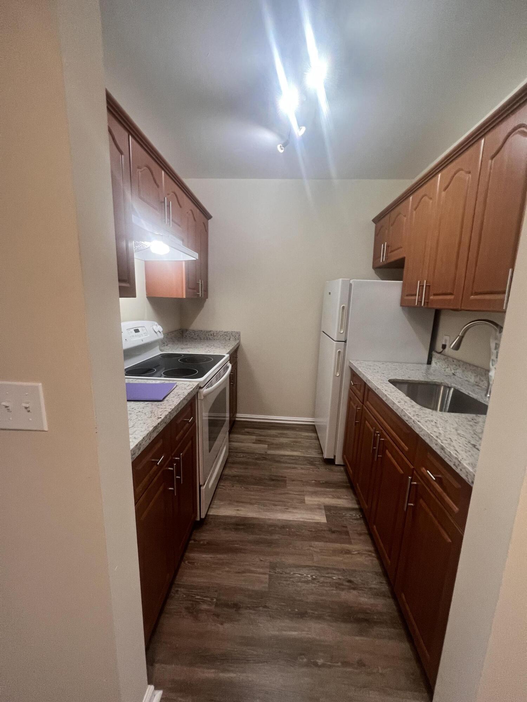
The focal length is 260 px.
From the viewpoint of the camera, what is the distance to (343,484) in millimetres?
2119

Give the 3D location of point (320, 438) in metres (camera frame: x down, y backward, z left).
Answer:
(0.85, -2.55, -0.56)

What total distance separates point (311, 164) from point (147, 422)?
248 cm

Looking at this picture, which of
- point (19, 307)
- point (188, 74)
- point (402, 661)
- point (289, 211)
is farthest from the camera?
point (289, 211)

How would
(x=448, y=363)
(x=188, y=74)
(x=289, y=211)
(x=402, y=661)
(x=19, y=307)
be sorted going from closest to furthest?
(x=19, y=307), (x=402, y=661), (x=188, y=74), (x=448, y=363), (x=289, y=211)

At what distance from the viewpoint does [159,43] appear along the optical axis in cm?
124

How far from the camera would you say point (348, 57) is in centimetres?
126

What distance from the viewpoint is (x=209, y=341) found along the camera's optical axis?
9.68 feet

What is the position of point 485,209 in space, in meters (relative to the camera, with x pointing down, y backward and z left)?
(-0.67, -1.24, -1.05)

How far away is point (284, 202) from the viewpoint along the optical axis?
2.70 m

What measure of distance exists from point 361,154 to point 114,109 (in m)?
1.83

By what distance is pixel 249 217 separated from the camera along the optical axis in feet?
9.03

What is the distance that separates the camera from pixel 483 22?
1.10m

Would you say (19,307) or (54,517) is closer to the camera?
(19,307)

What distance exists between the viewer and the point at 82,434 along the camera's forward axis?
59cm

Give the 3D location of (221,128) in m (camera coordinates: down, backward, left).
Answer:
(-1.57, -1.85, 0.30)

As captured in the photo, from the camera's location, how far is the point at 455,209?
1438 mm

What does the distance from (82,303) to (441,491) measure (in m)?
1.25

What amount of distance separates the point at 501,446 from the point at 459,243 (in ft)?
3.94

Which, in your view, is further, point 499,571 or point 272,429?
point 272,429

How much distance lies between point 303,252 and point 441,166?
1.38 meters

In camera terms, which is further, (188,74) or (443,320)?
(443,320)

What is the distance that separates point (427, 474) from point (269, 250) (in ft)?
7.92
